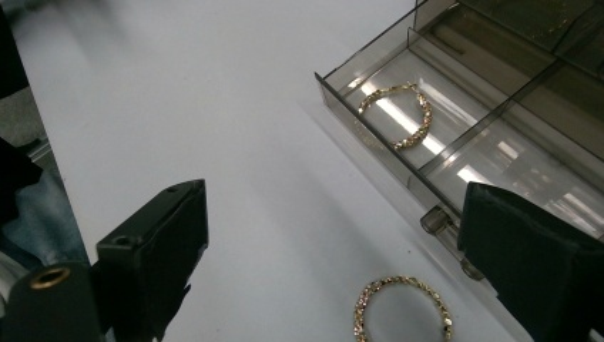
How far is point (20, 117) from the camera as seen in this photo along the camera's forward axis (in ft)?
4.213

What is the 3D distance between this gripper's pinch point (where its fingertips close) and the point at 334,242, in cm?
6.3

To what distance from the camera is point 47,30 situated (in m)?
0.316

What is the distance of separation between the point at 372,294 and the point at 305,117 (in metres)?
0.113

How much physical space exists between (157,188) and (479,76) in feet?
0.708

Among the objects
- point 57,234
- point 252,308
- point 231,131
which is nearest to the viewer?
point 252,308

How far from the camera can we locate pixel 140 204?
0.205m

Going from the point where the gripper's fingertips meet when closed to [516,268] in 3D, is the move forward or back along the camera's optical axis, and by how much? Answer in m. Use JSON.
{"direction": "back", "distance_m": 0.041}

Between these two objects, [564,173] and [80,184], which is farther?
[80,184]

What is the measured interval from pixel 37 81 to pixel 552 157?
15.79 inches

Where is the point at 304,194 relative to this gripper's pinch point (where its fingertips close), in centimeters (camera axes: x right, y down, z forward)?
(-0.7, 0.7, 6.9)

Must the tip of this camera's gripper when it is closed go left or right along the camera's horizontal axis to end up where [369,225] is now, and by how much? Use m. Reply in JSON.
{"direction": "right", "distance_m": 0.027}

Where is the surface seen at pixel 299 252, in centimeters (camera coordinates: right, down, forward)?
(-0.1, 4.5, 16.8)

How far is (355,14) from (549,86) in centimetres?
13.2

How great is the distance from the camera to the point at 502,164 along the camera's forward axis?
16.1 centimetres

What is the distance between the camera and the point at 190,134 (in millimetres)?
219

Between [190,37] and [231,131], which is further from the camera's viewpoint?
[190,37]

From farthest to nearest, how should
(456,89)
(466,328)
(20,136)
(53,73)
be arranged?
(20,136) → (53,73) → (456,89) → (466,328)

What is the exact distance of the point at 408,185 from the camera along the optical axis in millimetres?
162

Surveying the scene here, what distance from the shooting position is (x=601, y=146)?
0.505 feet

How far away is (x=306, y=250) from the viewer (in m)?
0.168

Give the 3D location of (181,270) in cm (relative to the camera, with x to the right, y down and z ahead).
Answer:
(-2.9, 2.4, 7.5)

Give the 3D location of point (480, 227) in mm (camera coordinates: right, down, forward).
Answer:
(48, 15, 82)

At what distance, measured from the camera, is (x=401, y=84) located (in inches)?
7.68

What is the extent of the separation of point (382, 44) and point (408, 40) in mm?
17

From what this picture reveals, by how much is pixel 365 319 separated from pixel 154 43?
0.890 ft
